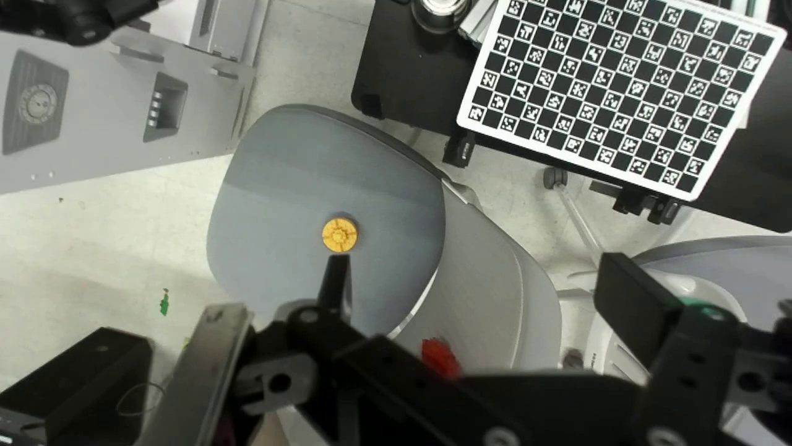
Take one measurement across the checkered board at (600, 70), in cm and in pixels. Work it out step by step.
Real size ≈ 31.9 cm
Edges: (488, 33), (740, 117)
Size in pixels = sqrt((740 - 488)^2 + (117 - 33)^2) = 266 px
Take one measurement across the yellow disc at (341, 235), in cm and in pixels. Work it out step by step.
Real size ≈ 7.4 cm
Edges: (322, 235), (357, 235)
Size in pixels = 357 - 322 = 35 px
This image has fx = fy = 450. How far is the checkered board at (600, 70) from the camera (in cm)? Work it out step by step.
Depth = focal length * real size / size in pixels = 450 * 31.9 / 266 = 54.0 cm
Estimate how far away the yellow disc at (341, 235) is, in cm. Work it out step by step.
Depth = focal length * real size / size in pixels = 450 * 7.4 / 35 = 95.1 cm
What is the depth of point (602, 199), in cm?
135.4
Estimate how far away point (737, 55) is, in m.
0.53
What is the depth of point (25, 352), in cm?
161.9
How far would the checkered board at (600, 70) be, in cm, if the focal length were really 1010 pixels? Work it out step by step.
Depth = focal length * real size / size in pixels = 1010 * 31.9 / 266 = 121.1 cm
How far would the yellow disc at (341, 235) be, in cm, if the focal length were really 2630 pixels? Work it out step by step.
Depth = focal length * real size / size in pixels = 2630 * 7.4 / 35 = 556.1 cm
